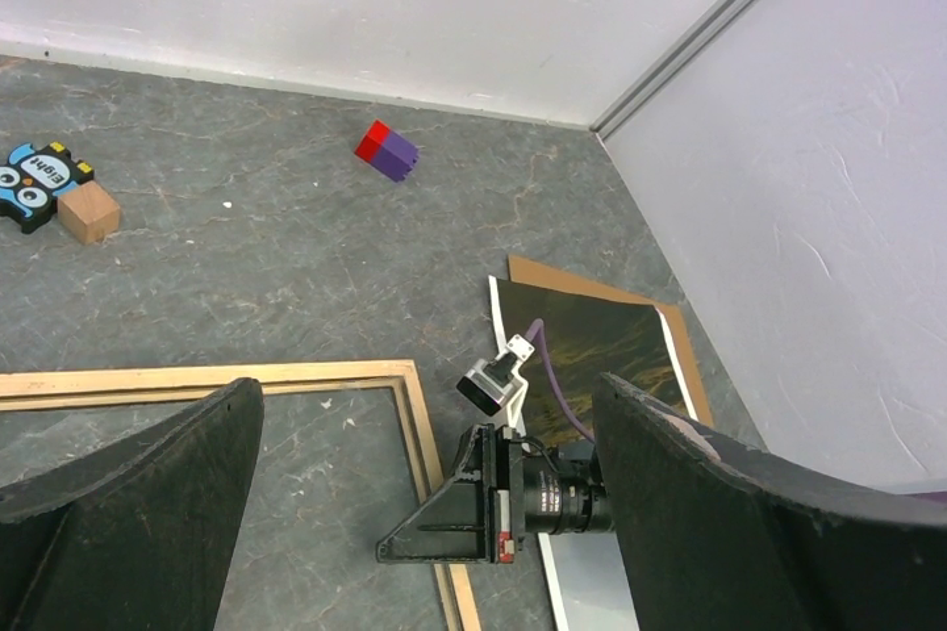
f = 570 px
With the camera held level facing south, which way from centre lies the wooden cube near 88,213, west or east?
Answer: east
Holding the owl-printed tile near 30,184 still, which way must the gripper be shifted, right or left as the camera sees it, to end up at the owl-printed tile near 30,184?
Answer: left
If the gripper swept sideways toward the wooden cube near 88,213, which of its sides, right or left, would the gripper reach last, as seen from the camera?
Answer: left
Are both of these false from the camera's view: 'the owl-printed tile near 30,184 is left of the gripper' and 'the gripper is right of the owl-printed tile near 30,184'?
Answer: no
